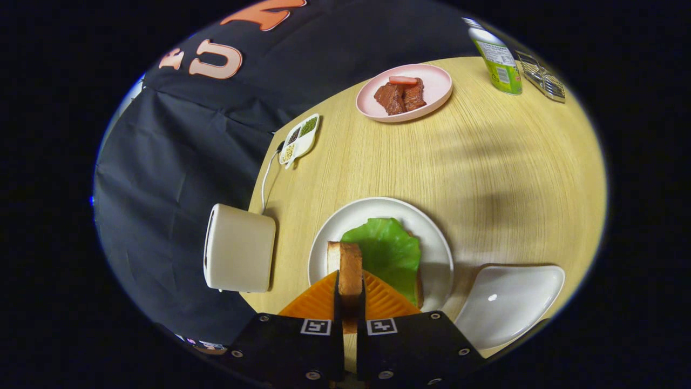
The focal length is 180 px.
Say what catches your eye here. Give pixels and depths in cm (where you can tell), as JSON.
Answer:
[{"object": "leafy greens", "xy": [386, 251], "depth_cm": 18.5}, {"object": "green can", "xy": [499, 62]}, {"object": "metal rack", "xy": [542, 78]}, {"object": "wooden bench", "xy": [486, 162], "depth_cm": 16.5}, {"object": "cream toaster", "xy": [240, 248], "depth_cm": 30.7}, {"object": "small divided dish", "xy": [299, 139], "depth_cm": 44.7}]

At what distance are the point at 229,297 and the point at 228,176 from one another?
2.698ft

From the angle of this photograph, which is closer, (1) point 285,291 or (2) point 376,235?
(2) point 376,235

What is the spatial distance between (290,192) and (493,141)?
423 mm

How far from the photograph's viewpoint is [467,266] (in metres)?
0.151

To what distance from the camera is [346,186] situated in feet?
0.990

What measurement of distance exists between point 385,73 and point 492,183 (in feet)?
1.204

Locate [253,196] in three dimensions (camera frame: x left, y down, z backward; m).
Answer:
(0.360, -0.022, -0.593)

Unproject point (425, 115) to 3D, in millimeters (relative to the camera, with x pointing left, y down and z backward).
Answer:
(-122, -161, -240)

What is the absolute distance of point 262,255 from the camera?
345 millimetres

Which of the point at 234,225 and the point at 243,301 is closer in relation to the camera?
the point at 234,225

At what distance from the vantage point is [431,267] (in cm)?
16.5

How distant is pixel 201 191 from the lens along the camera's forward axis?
718mm

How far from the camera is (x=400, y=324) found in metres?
0.063

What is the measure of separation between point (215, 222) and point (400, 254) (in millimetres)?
334

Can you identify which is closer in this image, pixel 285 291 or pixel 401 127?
pixel 401 127

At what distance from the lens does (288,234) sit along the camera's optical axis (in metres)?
0.366

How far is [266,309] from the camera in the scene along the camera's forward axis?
1.127 feet
